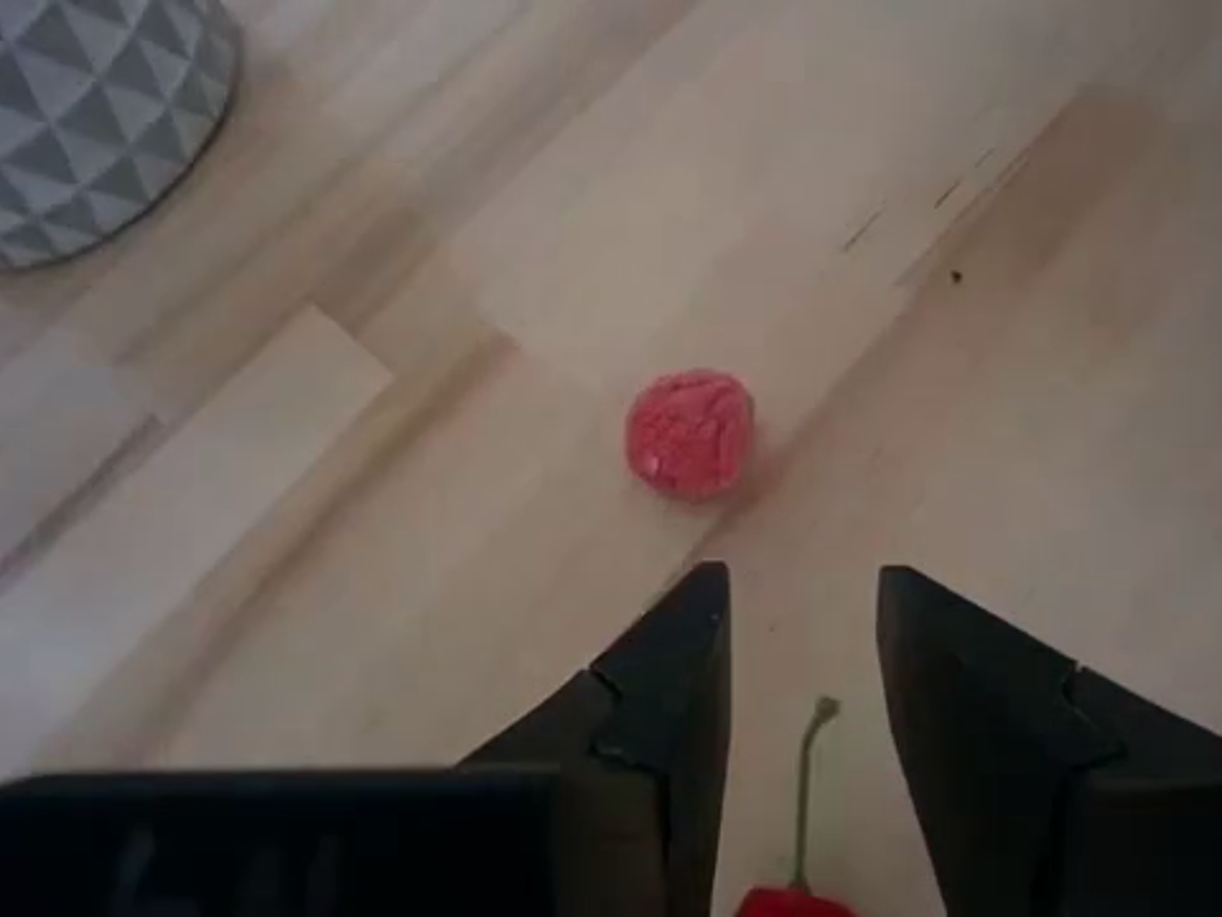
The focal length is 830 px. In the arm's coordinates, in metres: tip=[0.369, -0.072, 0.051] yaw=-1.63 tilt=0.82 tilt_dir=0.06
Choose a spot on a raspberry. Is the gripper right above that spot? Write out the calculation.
Raspberry: at (691, 436)
Going straight down, the gripper lands at: (820, 698)
Offset right in the picture ≈ -0.023 m
Offset up in the picture ≈ 0.049 m
Picture right, in the arm's axes = (cos(yaw), sin(yaw)) = (cos(-1.63), sin(-1.63)) = (-0.059, -0.998)
Picture up, in the arm's axes = (-sin(yaw), cos(yaw)) = (0.998, -0.059)
Move = offset right · picture right + offset up · picture up = -0.023 · (-0.059, -0.998) + 0.049 · (0.998, -0.059) = (0.050, 0.020) m
Goal = tip + move = (0.369, -0.072) + (0.050, 0.020) = (0.419, -0.052) m
Distance to move = √(0.050² + 0.020²) = 0.054 m
Lined up (within 0.02 m)? 0.054 ≥ 0.02, so no
